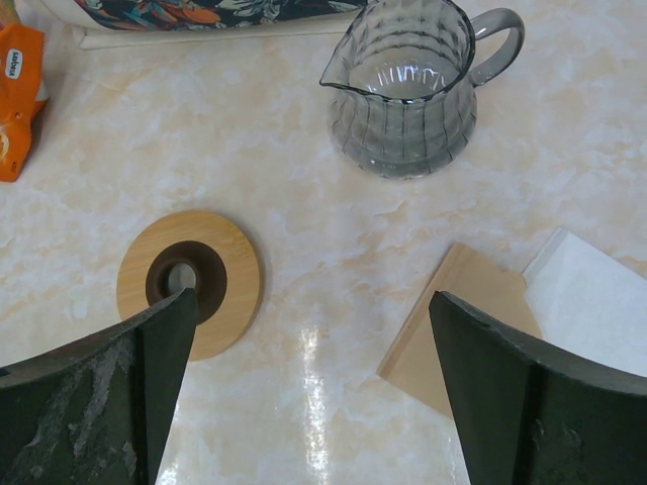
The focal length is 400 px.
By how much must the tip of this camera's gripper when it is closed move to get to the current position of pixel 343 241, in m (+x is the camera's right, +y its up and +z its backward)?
(0.019, 0.023, -0.162)

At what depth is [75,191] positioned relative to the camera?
0.356 metres

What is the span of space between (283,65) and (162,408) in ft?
1.026

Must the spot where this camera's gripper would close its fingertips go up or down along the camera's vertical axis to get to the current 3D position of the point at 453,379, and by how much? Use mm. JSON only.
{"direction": "down", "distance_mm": 22}

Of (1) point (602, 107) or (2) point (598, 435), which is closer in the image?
(2) point (598, 435)

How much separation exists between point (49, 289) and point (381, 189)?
29.8 centimetres

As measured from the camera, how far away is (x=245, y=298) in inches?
11.89

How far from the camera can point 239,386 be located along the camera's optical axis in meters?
0.302

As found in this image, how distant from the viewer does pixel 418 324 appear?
0.289 meters

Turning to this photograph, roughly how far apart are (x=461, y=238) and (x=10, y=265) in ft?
1.277

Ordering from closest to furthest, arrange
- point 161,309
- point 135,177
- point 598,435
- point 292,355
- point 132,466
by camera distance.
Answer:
point 598,435 < point 132,466 < point 161,309 < point 292,355 < point 135,177

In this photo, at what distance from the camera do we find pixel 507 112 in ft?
1.020

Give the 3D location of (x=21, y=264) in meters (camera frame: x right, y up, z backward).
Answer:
(-0.270, -0.016, -0.350)

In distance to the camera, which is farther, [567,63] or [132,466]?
[567,63]

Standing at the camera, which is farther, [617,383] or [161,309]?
[161,309]

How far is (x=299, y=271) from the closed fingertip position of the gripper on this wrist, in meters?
0.163

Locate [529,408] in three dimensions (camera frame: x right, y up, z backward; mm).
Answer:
(43, -34, -81)

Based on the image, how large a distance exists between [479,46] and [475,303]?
21.1cm

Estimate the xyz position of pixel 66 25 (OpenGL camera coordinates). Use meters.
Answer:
(-0.258, 0.221, -0.393)

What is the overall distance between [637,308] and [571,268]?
0.047 meters

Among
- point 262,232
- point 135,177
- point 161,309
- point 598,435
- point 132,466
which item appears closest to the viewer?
point 598,435

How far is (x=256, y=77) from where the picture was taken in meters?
0.351

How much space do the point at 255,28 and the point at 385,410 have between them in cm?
34.3

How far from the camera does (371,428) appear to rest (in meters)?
0.282

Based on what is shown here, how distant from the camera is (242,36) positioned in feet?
1.183

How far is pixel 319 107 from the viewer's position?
0.336 metres

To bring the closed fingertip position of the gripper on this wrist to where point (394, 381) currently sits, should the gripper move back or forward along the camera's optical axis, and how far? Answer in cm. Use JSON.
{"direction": "forward", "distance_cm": 13.7}
